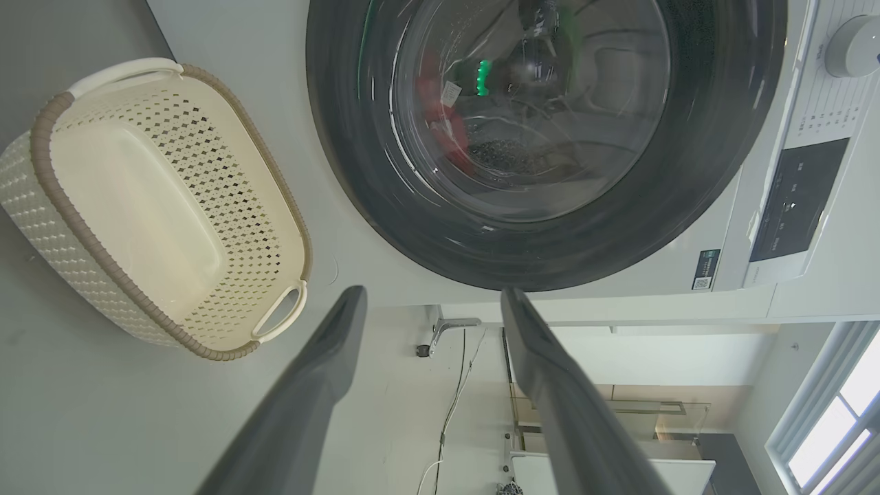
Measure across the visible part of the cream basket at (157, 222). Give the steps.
True span: about 23.2 cm
Edge pixels: (76, 290), (260, 138)
Span in pixels = sqrt((260 - 76)^2 + (290 - 138)^2) = 239 px
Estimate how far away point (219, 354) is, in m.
0.32
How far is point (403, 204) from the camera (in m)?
0.45
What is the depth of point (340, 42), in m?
0.36
